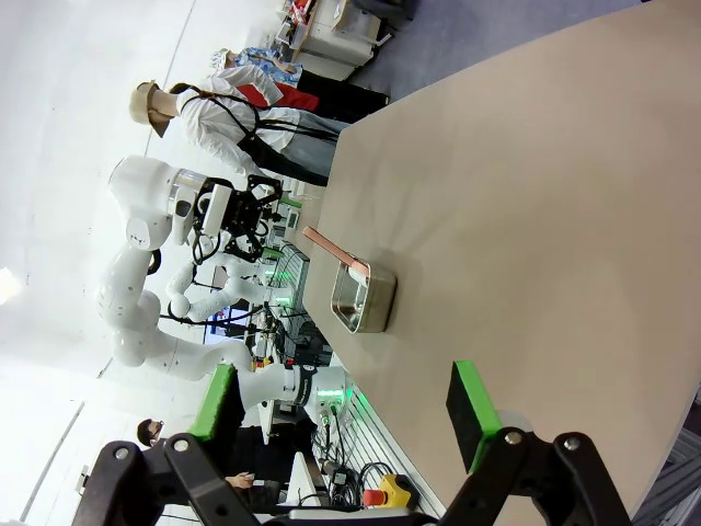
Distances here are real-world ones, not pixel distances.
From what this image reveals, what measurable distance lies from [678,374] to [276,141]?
1.591 meters

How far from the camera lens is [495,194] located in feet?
1.540

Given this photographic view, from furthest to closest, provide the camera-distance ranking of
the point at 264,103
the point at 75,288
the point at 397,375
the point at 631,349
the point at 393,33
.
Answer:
the point at 75,288 → the point at 393,33 → the point at 264,103 → the point at 397,375 → the point at 631,349

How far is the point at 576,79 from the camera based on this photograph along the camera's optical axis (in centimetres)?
35.0

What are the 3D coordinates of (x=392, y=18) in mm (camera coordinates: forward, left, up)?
(3151, -369, 2320)

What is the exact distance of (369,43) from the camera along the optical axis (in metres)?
3.889

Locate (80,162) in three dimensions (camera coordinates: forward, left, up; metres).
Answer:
(3.789, 3.211, 1.253)

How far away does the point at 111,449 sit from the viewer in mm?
85

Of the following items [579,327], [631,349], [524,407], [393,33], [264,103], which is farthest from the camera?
[393,33]

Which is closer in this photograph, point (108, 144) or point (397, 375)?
point (397, 375)

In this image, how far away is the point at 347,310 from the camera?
0.821 meters

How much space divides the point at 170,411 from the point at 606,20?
166.72 inches

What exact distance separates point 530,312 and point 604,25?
329 millimetres

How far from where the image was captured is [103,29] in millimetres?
3552

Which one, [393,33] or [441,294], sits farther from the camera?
[393,33]

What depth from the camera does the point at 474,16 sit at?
2191mm

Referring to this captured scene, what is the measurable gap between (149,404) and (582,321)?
419.4cm

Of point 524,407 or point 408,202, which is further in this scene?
point 408,202

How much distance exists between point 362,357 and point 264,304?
1.584 metres

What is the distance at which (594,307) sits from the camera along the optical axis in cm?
30.6

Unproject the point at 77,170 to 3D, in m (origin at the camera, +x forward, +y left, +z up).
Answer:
(3.790, 3.253, 1.164)

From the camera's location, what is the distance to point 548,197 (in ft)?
1.254

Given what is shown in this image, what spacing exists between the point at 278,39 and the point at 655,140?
16.443ft
